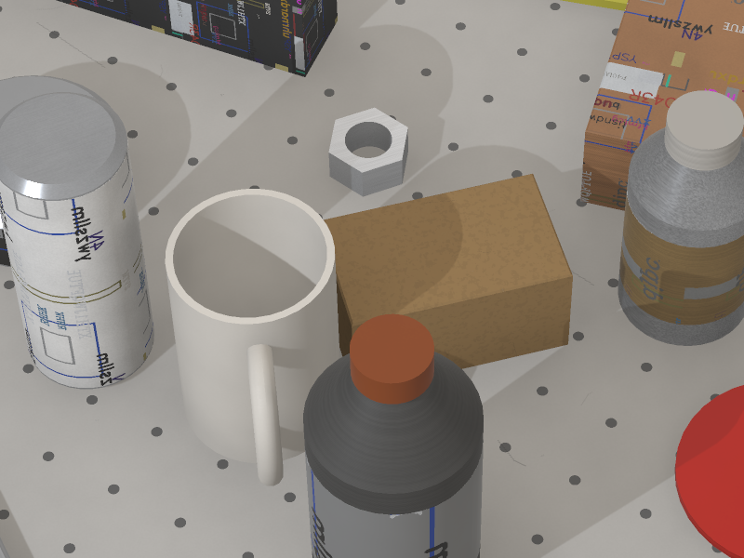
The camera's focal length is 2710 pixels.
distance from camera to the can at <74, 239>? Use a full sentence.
From the lens, the can at <74, 239> is about 1.037 m away.
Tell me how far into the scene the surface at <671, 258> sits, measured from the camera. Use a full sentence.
The surface at <671, 258> lies at roughly 1.085 m from the camera.
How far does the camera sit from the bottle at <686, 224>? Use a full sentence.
From the viewpoint of this photo, the bottle at <686, 224> is 1.067 m away.
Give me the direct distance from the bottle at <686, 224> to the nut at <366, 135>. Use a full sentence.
Measured in 3D, the distance from the bottle at <686, 224> to the nut at <366, 135> is 0.182 m.
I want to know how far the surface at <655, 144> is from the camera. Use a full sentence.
The scene depth at the surface at <655, 144> is 1.076 m.
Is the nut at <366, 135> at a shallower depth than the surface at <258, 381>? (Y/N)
N
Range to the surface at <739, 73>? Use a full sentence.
The camera sees the surface at <739, 73> at a depth of 1.156 m.
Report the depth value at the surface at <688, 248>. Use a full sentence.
From where the picture was taken, the surface at <688, 248> is about 1.078 m away.
